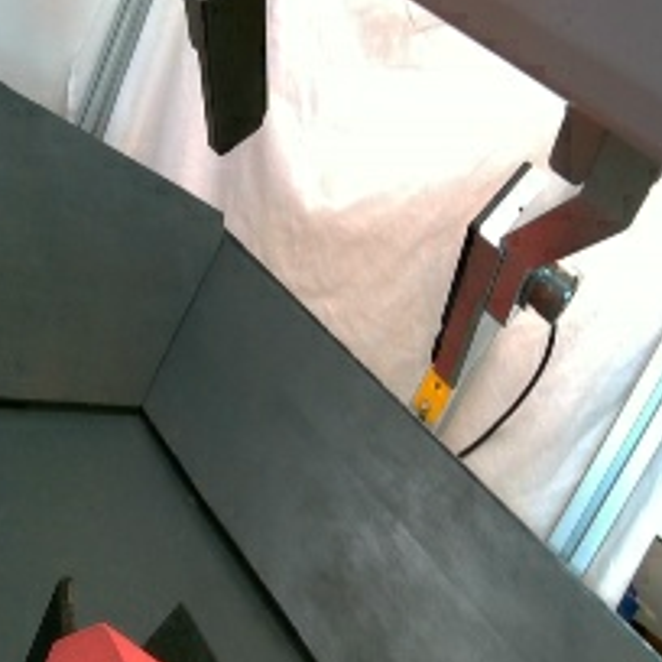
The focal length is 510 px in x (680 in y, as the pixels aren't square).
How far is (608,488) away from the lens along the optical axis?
0.507 meters

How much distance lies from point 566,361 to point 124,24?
84.9 centimetres

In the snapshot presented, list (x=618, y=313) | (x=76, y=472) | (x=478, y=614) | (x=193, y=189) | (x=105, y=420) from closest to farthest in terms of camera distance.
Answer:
(x=76, y=472) → (x=478, y=614) → (x=105, y=420) → (x=618, y=313) → (x=193, y=189)

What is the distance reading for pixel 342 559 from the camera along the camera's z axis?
442mm

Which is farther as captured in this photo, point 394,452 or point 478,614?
point 394,452

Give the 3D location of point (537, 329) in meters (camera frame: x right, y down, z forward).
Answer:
(0.230, -0.001, 0.581)

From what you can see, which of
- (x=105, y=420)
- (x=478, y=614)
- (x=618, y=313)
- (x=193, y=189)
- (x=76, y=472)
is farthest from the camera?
(x=193, y=189)

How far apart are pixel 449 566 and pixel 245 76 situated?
1.260 feet

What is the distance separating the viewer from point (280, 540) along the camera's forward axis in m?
0.448

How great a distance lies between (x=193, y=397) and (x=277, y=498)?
0.414 ft

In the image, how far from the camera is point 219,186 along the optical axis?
796 millimetres

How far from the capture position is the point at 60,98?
0.952m

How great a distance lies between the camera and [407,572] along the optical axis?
44.0 centimetres

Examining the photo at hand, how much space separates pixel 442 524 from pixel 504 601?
0.222ft

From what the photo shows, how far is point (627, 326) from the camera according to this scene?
21.05 inches

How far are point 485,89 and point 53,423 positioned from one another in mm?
545

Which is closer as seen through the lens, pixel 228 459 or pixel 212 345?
pixel 228 459

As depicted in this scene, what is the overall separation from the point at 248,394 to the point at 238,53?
40.5 centimetres

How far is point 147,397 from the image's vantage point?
0.523 meters

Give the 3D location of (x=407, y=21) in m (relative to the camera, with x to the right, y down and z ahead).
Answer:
(0.101, -0.310, 0.680)

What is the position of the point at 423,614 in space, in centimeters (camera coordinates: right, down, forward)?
(7.6, 17.5, 42.2)

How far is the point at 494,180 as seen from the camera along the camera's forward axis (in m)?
0.593

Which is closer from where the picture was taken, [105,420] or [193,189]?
[105,420]
